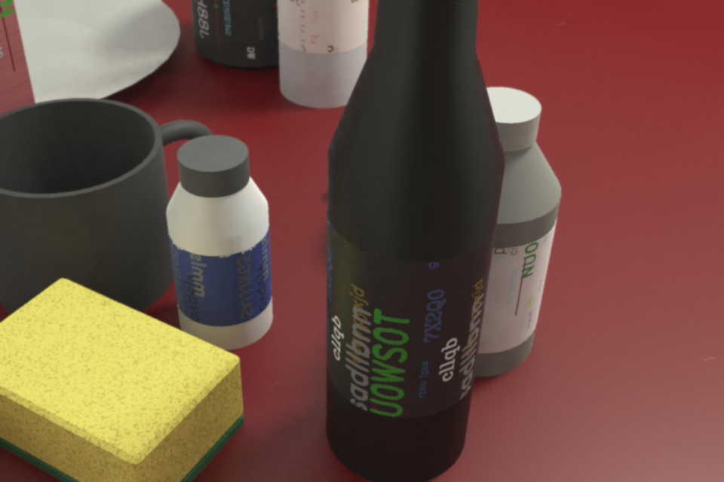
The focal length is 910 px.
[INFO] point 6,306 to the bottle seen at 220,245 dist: 5.0 inches.
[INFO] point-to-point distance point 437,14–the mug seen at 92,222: 8.1 inches.
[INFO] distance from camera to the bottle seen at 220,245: 15.3 inches.
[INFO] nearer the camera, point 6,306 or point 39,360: Point 39,360.
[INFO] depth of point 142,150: 18.1 inches.
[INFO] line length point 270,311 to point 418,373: 5.0 inches.
